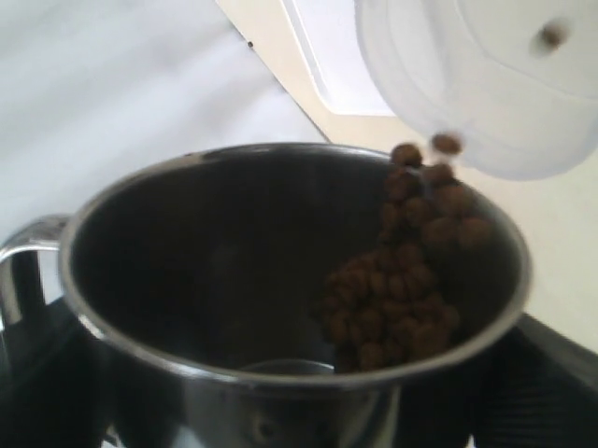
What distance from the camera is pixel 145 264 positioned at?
0.123 meters

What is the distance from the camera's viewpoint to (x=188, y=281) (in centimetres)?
13.4

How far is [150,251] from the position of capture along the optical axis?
12.4 cm

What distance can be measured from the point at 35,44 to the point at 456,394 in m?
0.674

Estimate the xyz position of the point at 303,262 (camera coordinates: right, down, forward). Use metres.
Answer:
(0.002, 0.019, 0.142)

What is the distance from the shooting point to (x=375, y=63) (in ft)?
0.478

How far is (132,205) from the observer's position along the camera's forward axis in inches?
4.66

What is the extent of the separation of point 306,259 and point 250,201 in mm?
25

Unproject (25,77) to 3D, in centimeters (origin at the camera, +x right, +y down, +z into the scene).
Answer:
(-33.7, -15.5, 57.8)

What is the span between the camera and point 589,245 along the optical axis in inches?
12.93

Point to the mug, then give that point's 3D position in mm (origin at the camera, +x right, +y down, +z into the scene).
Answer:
(206,243), at (-26, 12, 136)

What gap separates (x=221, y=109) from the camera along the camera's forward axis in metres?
0.590

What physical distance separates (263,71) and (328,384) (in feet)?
1.926

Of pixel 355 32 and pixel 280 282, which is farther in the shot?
pixel 355 32

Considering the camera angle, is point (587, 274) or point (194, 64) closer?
point (587, 274)

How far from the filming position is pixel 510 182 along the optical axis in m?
0.358

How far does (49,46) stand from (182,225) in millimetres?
584

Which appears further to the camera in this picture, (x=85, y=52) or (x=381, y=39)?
(x=85, y=52)
